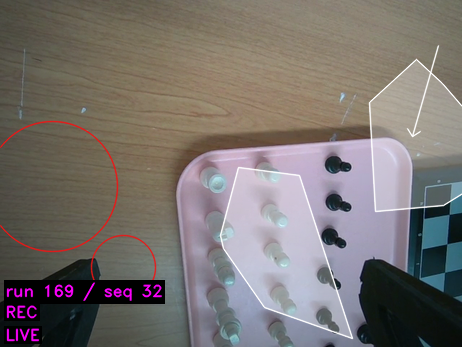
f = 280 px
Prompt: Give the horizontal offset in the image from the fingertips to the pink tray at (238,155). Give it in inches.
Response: 0.3 inches to the right.

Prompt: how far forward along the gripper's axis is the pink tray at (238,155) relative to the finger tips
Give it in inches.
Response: About 5.7 inches along the axis.

